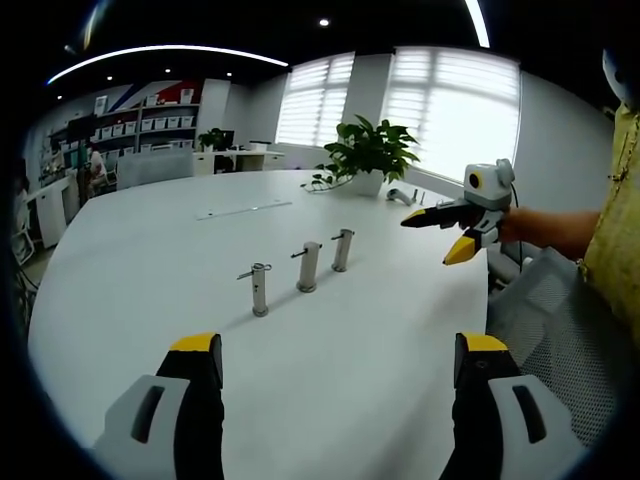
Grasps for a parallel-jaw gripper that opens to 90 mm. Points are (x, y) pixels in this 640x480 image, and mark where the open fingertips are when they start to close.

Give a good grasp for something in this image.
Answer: [[289, 262], [329, 272]]

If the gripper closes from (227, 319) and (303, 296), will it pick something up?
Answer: No

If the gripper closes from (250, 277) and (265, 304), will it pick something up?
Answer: Yes

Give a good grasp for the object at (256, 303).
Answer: [[243, 280], [272, 303]]

